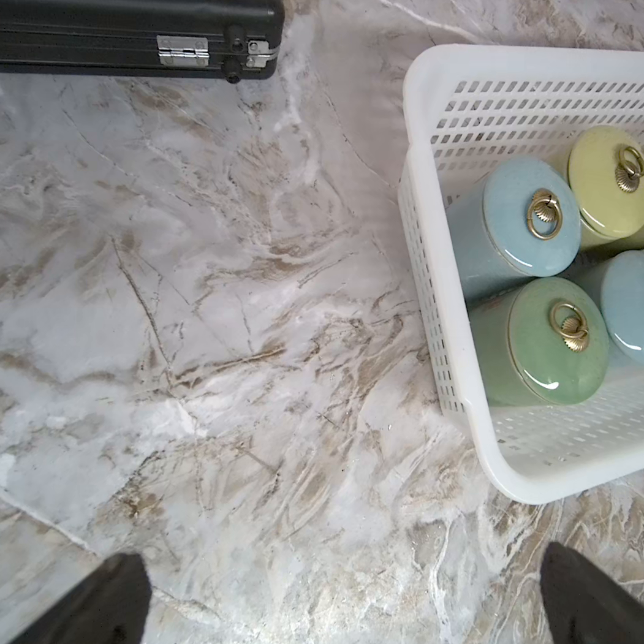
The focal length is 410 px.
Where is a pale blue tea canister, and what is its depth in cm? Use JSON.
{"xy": [513, 219], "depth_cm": 26.2}
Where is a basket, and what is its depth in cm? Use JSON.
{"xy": [492, 102], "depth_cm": 28.5}
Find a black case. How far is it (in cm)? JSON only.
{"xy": [116, 15], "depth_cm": 24.9}
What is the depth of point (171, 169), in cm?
29.8
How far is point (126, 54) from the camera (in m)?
0.274
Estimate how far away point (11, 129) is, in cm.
27.2
